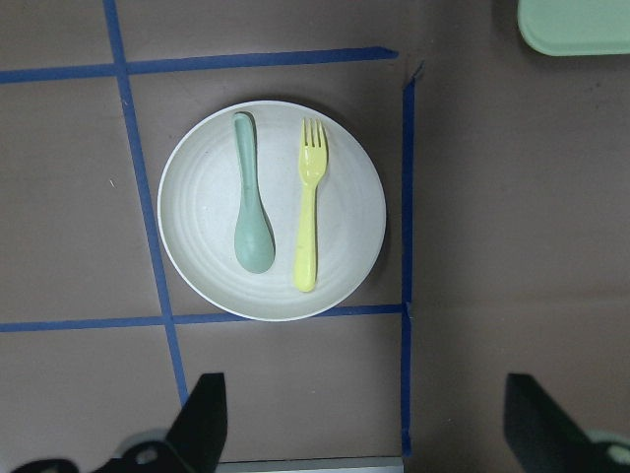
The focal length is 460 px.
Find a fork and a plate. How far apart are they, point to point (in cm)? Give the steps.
Fork: pixel (313, 147), depth ≈ 39.7 cm
Plate: pixel (200, 184), depth ≈ 41.4 cm
Gap across the image ≈ 10.8 cm
Depth gap = 41.4 − 39.7 = 1.7 cm
Straight-line distance = √(gap across the image² + depth gap²) = √(10.8² + 1.7²) = 10.9 cm
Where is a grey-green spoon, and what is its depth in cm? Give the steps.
Location: (254, 248)
Opposite edges: (253, 123), (254, 272)
Apparent size = √((254 − 253)² + (272 − 123)²) = 149 px
True size ≈ 13.9 cm
Depth = focal length × true size ÷ apparent size = 460 × 13.9 ÷ 149 = 42.9 cm
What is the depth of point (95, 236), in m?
0.432
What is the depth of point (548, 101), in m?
0.394
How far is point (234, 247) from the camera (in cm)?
42.7
